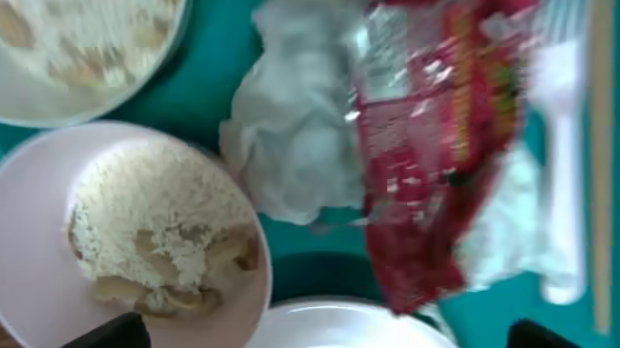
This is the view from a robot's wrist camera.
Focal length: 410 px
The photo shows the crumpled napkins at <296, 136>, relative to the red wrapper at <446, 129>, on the left.
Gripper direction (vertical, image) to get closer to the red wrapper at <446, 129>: up.
